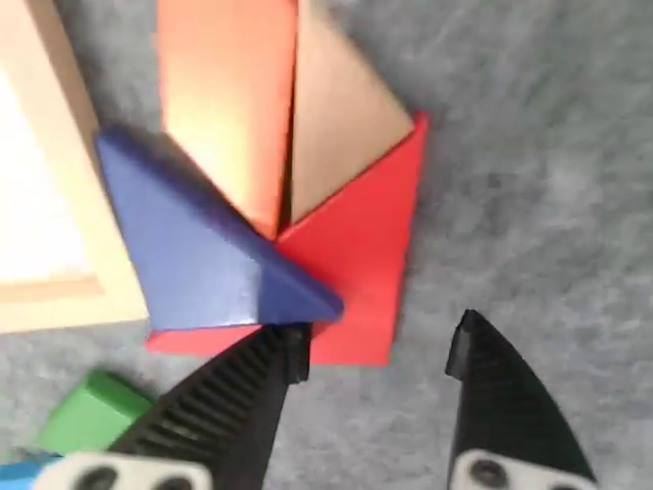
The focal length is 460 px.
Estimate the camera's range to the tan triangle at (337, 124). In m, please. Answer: 0.093 m
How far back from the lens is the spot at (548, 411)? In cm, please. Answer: 8.6 cm
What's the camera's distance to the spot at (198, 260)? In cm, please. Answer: 10.8 cm
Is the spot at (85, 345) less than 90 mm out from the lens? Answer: No
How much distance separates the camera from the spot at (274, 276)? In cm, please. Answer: 10.8 cm
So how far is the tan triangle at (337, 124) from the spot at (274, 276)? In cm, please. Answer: 3.8 cm
